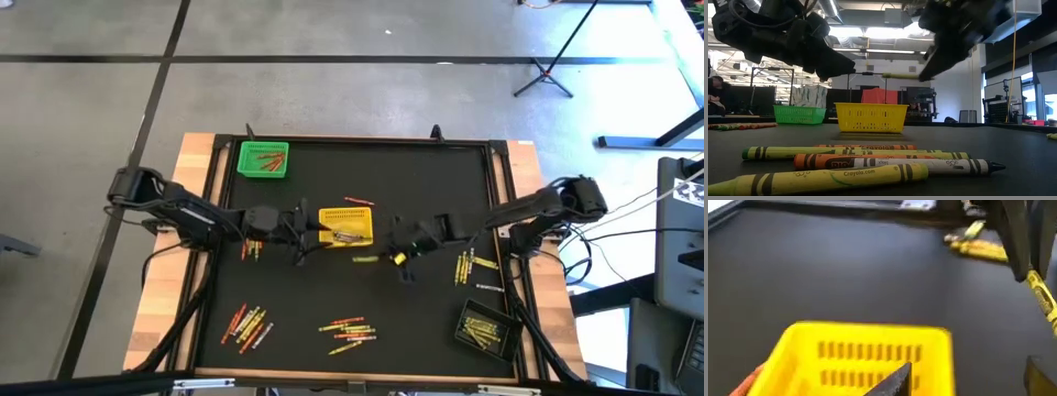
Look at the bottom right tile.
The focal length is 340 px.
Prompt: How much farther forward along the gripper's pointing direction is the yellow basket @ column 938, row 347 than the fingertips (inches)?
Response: 4.4 inches

